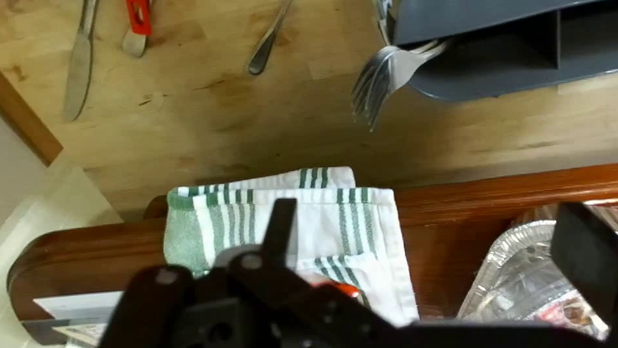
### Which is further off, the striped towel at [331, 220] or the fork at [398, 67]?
the striped towel

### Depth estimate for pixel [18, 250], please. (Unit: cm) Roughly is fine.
about 91 centimeters

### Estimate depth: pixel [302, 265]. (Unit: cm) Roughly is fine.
about 46 centimeters

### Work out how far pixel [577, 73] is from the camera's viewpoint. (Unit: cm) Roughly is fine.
about 31 centimeters

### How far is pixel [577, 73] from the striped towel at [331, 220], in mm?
about 234 millimeters

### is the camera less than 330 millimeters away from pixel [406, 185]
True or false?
false

